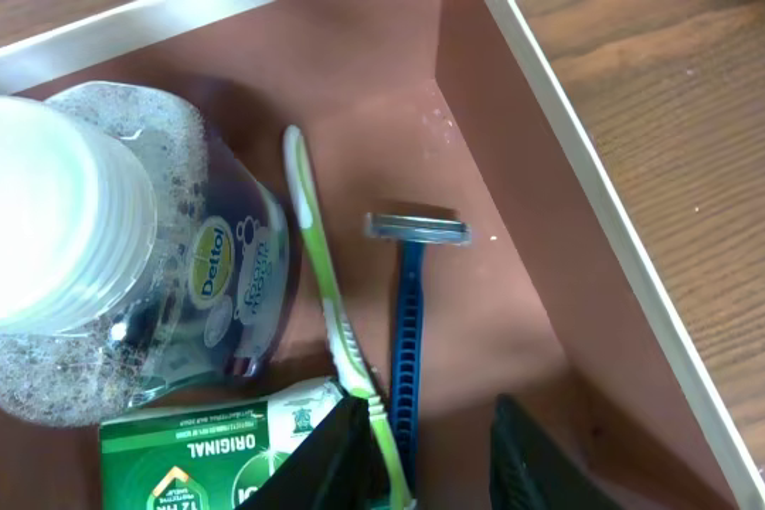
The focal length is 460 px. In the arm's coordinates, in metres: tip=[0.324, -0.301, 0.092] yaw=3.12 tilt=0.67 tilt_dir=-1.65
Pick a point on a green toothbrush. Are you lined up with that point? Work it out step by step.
Green toothbrush: at (356, 383)
Spot straight below the gripper: (405, 387)
Offset right in the picture: about -0.020 m
Offset up in the picture: about 0.002 m
Picture right, in the arm's axes = (cos(yaw), sin(yaw)) = (cos(3.12), sin(3.12)) = (-1.000, 0.022)
Picture up, in the arm's axes = (-sin(yaw), cos(yaw)) = (-0.022, -1.000)
Move = offset right * picture right + offset up * picture up = -0.020 * (-1.000, 0.022) + 0.002 * (-0.022, -1.000) = (0.020, -0.002) m
Target = tip + move = (0.324, -0.301) + (0.020, -0.002) = (0.344, -0.303) m
Length of the move = sqrt(0.020^2 + (-0.002)^2) = 0.02010 m
Lined up (within 0.02 m)? 0.02010 >= 0.02, so no
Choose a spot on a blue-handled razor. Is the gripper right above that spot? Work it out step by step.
Blue-handled razor: at (417, 231)
Spot straight below the gripper: (405, 387)
Offset right in the picture: about 0.004 m
Offset up in the picture: about 0.064 m
Picture right, in the arm's axes = (cos(yaw), sin(yaw)) = (cos(3.12), sin(3.12)) = (-1.000, 0.022)
Picture up, in the arm's axes = (-sin(yaw), cos(yaw)) = (-0.022, -1.000)
Move = offset right * picture right + offset up * picture up = 0.004 * (-1.000, 0.022) + 0.064 * (-0.022, -1.000) = (-0.005, -0.064) m
Target = tip + move = (0.324, -0.301) + (-0.005, -0.064) = (0.319, -0.365) m
Length of the move = sqrt((-0.005)^2 + (-0.064)^2) = 0.064 m
Lined up (within 0.02 m)? 0.064 >= 0.02, so no
